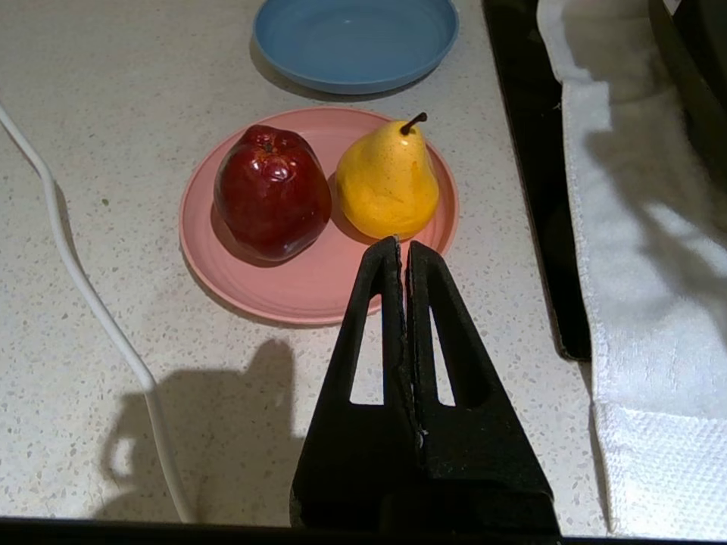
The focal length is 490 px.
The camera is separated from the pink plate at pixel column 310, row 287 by 34.2cm.
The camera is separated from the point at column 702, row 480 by 27.8cm.
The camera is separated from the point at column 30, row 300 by 33.8cm.
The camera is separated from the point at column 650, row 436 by 29.0cm.
